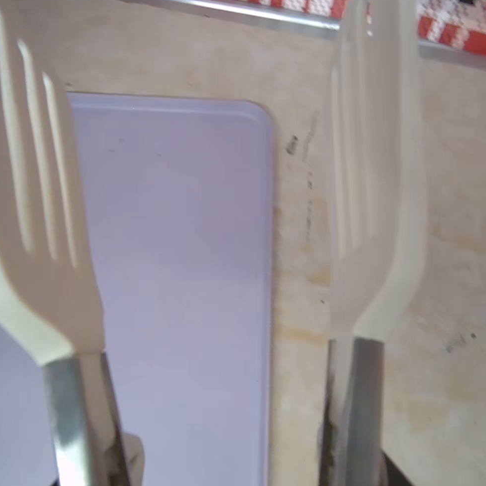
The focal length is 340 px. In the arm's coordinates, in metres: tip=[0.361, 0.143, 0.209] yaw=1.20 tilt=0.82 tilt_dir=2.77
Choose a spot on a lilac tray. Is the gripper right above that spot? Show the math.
Lilac tray: pixel (173, 157)
Going straight down, the gripper lands at: (220, 406)
Offset right in the image ≈ -0.048 m
Offset up in the image ≈ 0.223 m
Image right, in the arm's axes = (cos(yaw), sin(yaw)) = (cos(1.20), sin(1.20)) = (0.362, 0.932)
Image up, in the arm's axes = (-sin(yaw), cos(yaw)) = (-0.932, 0.362)
Move = offset right × image right + offset up × image up = -0.048 × (0.362, 0.932) + 0.223 × (-0.932, 0.362) = (-0.225, 0.036) m
Goal = tip + move = (0.361, 0.143) + (-0.225, 0.036) = (0.136, 0.179) m
Length of the move = √((-0.225)² + 0.036²) = 0.228 m
Lined up (within 0.02 m)? 0.228 ≥ 0.02, so no
